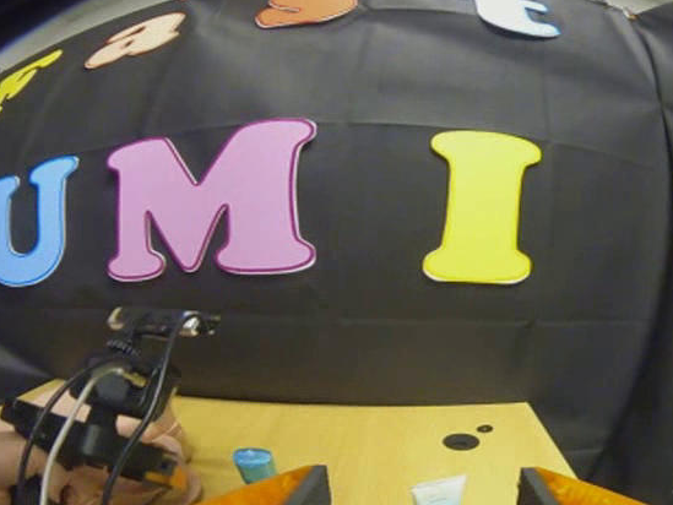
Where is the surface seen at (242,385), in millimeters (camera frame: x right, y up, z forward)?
(-178, -258, 652)

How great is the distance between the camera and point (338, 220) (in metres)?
0.589

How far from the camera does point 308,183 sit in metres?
0.592

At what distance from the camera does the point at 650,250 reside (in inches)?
22.06

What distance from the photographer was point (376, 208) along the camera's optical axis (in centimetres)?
58.6

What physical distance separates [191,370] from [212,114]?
50.0cm

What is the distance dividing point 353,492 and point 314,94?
658mm

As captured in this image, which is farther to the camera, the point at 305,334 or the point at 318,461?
the point at 305,334

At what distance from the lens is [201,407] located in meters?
0.655

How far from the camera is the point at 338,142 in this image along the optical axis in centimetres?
59.2

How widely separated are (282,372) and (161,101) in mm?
597

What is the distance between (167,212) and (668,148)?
0.943 meters

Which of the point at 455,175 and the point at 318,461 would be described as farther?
the point at 455,175

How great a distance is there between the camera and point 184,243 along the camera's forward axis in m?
0.600

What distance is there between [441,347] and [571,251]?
289 mm

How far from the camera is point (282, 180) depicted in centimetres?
59.1

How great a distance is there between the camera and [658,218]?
1.843 ft

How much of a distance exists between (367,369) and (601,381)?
0.450m

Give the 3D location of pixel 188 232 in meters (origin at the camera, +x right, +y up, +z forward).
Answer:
(-0.238, 0.045, 0.599)

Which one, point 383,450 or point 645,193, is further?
point 645,193

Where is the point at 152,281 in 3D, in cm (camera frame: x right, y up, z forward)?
(-31.2, -3.9, 61.2)
